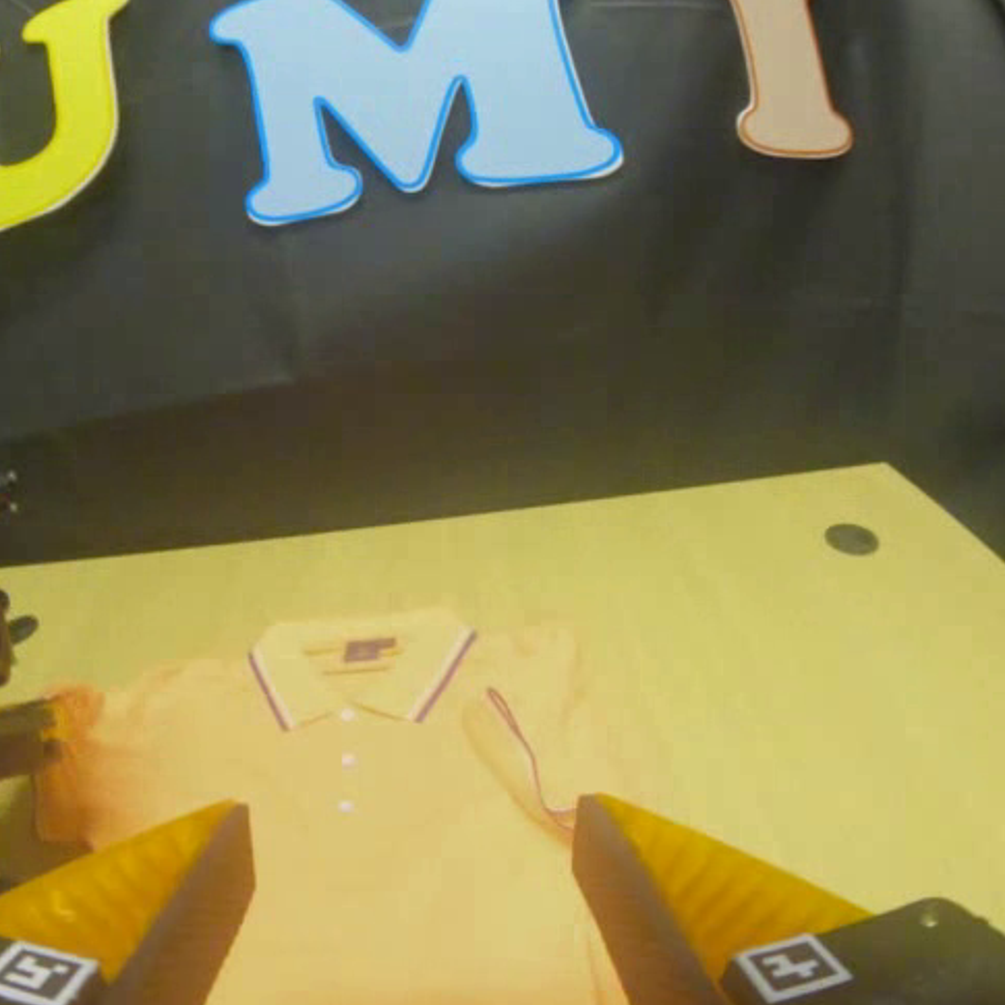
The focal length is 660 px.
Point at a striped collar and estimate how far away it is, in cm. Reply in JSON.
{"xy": [403, 647], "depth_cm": 48.8}
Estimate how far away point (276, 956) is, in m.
0.273
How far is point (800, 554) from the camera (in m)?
0.525
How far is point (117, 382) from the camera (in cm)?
63.7
